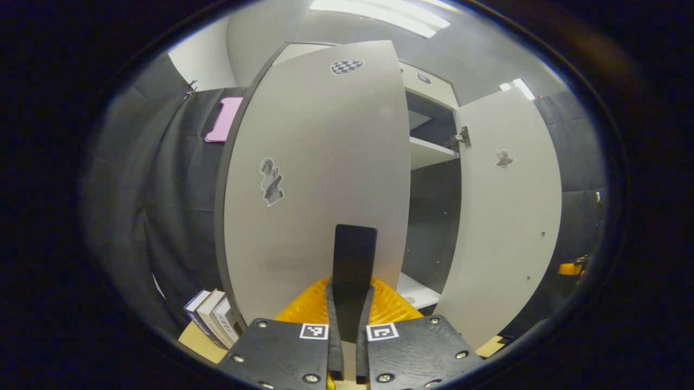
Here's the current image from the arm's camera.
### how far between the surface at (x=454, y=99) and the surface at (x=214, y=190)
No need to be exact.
80 centimetres

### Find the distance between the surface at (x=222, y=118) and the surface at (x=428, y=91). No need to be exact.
93 centimetres

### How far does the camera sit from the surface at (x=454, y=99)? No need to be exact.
13 centimetres

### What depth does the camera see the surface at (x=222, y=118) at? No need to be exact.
62 centimetres

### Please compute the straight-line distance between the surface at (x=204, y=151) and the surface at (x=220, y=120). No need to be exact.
21 centimetres

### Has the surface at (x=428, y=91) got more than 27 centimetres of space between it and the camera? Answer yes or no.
No

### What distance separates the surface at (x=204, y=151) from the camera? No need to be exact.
57 centimetres

